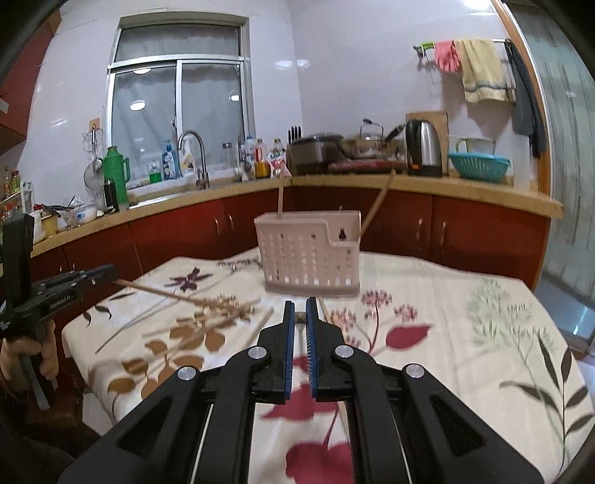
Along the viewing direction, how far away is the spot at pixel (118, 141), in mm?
I'd say 1094 millimetres.

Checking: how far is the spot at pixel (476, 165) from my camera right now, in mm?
That's 626 millimetres.

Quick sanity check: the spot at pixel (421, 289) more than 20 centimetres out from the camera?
yes

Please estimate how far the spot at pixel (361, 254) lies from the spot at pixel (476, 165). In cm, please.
59.7 centimetres

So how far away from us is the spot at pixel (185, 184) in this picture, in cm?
The spot at pixel (185, 184) sits about 128.8 centimetres away.

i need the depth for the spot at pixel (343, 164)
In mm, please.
987 millimetres, roughly.

